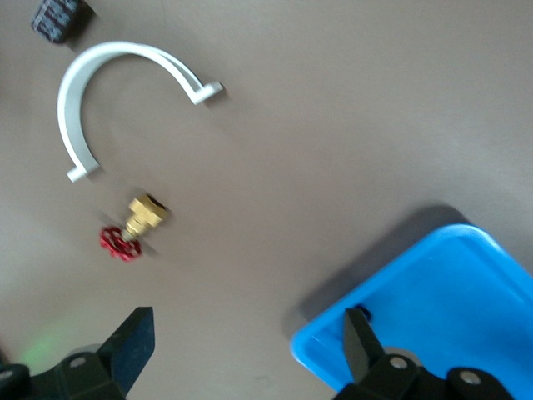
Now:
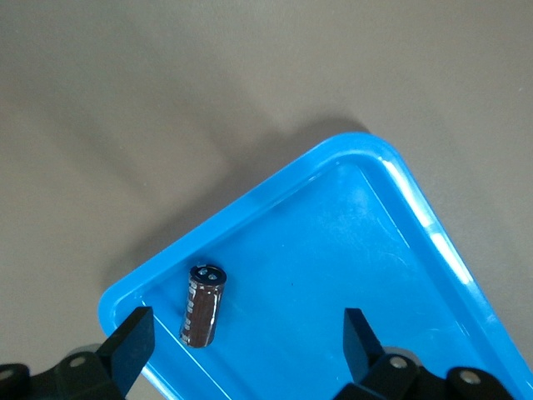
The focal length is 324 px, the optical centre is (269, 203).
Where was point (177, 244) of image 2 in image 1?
[346, 304]
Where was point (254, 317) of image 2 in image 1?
[394, 335]
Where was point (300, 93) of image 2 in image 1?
[410, 196]
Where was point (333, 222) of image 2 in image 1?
[444, 269]
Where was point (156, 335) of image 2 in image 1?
[329, 357]
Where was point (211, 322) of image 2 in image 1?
hidden
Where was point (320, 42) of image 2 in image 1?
[420, 164]
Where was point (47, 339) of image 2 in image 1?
[249, 369]
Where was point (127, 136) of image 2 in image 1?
[295, 240]
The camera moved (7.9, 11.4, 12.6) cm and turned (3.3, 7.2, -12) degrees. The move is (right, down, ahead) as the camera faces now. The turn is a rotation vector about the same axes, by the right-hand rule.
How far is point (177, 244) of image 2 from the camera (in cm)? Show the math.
Match in image 1: (346, 304)
Lens distortion: small
Corrected for the turn = (346, 304) rotated by (-3.3, -7.2, 12) degrees = (281, 333)
Parallax in x = 281 − 177 = 104 px
Pixels from centre = 281 − 269 = 12 px
Depth = (focal length × move right − pixels from centre × move ahead) / parallax = (324 × 7.9 − 12 × 12.6) / 104 = (2559.6 − 151.2) / 104 = 2408.4 / 104 = 23.2 cm
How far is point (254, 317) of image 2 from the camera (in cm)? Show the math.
Match in image 1: (394, 335)
Lens distortion: small
Corrected for the turn = (394, 335) rotated by (-3.3, -7.2, 12) degrees = (321, 371)
Parallax in x = 321 − 254 = 67 px
Pixels from centre = 321 − 269 = 52 px
Depth = (focal length × move right − pixels from centre × move ahead) / parallax = (324 × 7.9 − 52 × 12.6) / 67 = (2559.6 − 655.2) / 67 = 1904.4 / 67 = 28.4 cm
